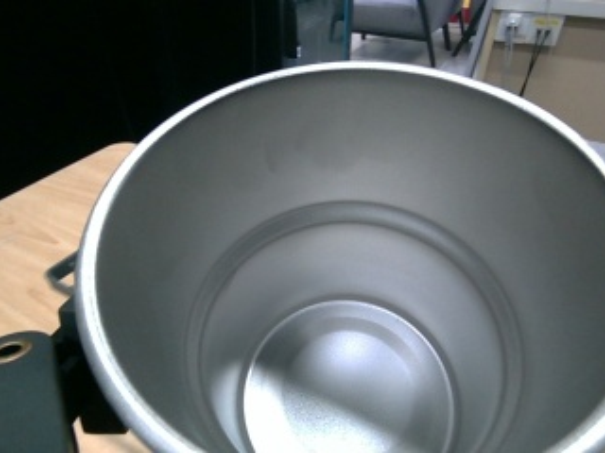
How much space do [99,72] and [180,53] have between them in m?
0.271

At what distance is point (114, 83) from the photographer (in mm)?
1250

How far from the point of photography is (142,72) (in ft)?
4.221

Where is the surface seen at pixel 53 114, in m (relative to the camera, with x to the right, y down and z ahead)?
(-0.674, -0.306, 1.113)

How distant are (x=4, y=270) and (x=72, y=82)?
3.122 feet

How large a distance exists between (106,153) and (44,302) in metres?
0.272

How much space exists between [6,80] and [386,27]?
162.0 centimetres

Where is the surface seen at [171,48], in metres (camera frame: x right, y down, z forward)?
(-0.417, -0.568, 1.304)

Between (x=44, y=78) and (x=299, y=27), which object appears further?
(x=299, y=27)

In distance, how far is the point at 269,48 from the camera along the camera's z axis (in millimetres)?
1473

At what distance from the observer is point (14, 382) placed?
0.057 metres

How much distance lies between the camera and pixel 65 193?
1.576ft

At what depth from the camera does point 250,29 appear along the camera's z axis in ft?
4.508

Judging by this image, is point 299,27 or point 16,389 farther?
point 299,27

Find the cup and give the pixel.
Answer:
(358, 284)

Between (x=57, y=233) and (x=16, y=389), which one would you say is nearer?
(x=16, y=389)

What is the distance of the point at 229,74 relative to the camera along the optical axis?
56.88 inches

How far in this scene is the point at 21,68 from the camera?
100.6 cm
